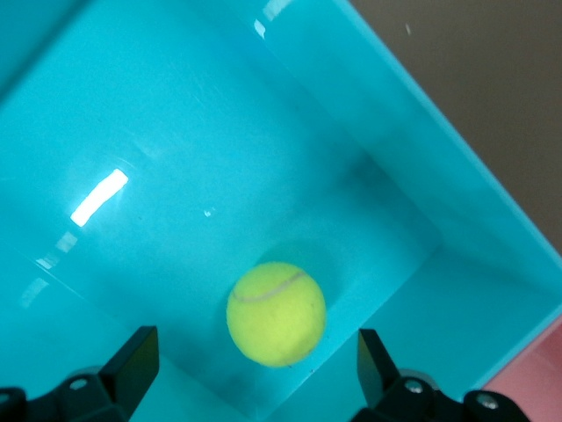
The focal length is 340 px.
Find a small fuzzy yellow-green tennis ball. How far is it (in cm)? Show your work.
Location: (276, 309)
Edges: (276, 262), (276, 366)
Apparent size = 366 - 262 = 104 px
Physical size ~ 6.8 cm
Distance = focal length * physical size / apparent size = 340 * 6.8 / 104 = 22.2 cm
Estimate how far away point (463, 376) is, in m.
0.18
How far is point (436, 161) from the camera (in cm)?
17.6
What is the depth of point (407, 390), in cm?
10.2
